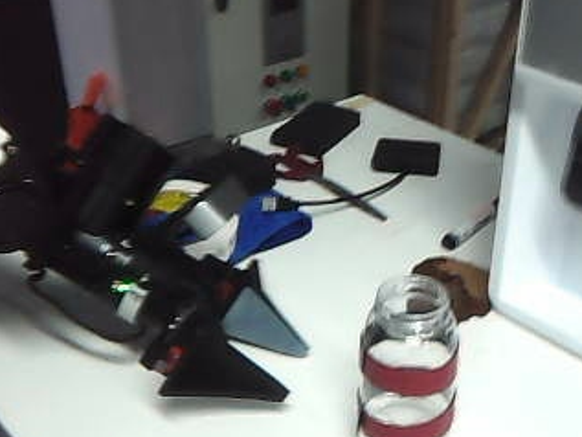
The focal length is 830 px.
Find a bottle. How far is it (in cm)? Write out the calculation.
Position in the image: (412, 329)
Edges: (363, 373), (456, 377)
Span in the image = √((456 - 363)² + (377 - 373)²) = 93 px
True span ≈ 5.9 cm
Depth = focal length × true span / span in the image = 830 × 5.9 / 93 = 52.7 cm
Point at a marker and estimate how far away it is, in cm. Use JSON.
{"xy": [459, 235], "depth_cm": 80.7}
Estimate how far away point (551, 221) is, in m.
0.677
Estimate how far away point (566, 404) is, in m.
0.630
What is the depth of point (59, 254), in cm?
58.3
